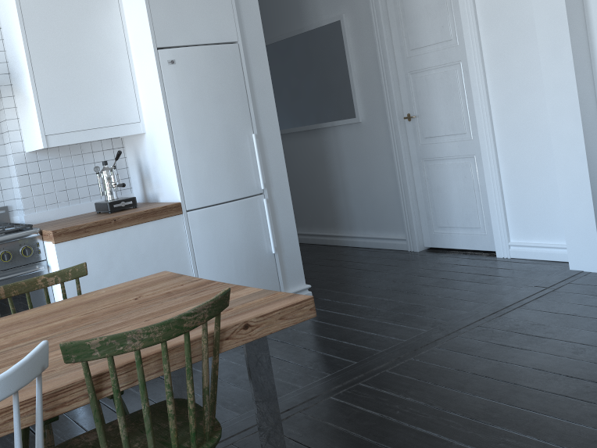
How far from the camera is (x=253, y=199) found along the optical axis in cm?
444

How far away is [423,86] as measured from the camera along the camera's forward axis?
5.45 m

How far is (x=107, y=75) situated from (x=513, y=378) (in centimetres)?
288

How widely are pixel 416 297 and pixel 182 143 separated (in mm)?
1782

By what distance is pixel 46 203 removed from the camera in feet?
14.3

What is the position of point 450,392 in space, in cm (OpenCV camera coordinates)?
(64, 71, 298)

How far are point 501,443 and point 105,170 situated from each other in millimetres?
2852

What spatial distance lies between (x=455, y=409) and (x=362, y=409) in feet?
1.29

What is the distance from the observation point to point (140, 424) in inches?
80.6

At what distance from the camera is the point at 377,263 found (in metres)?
5.66

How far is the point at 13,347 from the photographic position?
2080mm

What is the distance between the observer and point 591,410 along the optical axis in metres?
2.62

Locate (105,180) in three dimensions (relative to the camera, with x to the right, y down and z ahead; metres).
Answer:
(-1.21, -0.27, 4.30)

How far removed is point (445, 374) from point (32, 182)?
2.77 meters

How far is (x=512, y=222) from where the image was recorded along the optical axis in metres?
5.02

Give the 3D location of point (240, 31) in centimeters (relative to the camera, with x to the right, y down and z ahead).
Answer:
(-38, -127, 446)

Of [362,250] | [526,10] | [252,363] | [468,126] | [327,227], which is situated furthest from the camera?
[327,227]

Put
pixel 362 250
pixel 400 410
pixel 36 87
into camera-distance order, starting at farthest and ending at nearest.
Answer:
1. pixel 362 250
2. pixel 36 87
3. pixel 400 410

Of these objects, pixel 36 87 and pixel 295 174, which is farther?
pixel 295 174

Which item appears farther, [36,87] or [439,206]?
[439,206]

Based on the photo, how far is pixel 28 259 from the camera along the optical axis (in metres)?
3.82

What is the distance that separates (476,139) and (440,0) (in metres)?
1.09

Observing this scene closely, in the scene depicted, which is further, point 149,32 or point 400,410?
point 149,32
